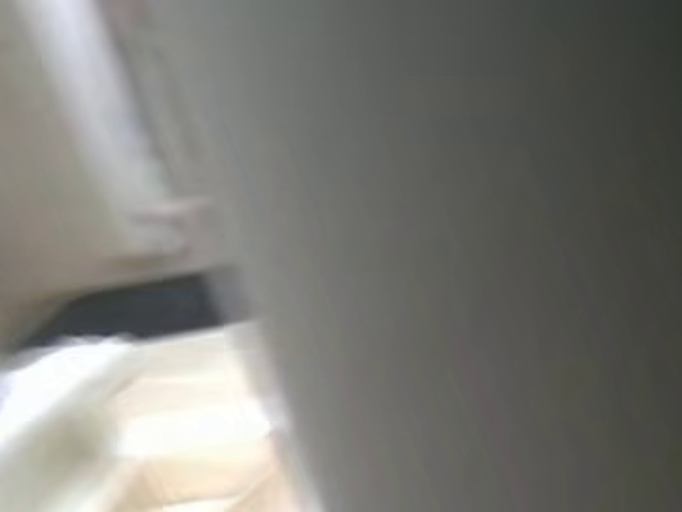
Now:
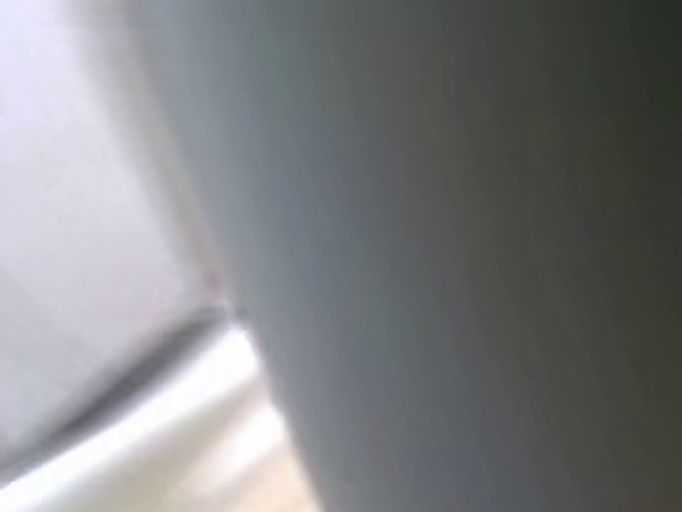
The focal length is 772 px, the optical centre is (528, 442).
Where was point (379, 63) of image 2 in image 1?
out of view
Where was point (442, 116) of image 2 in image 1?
out of view
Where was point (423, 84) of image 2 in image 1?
out of view
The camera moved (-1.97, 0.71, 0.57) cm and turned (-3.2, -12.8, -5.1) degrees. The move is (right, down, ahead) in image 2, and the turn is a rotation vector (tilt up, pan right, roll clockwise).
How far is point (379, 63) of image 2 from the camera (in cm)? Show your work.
Same point in image 1: out of view, so can't triangulate
Estimated depth ≈ 4.1 cm
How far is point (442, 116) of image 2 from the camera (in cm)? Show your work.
Same point in image 1: out of view, so can't triangulate
Estimated depth ≈ 4.2 cm
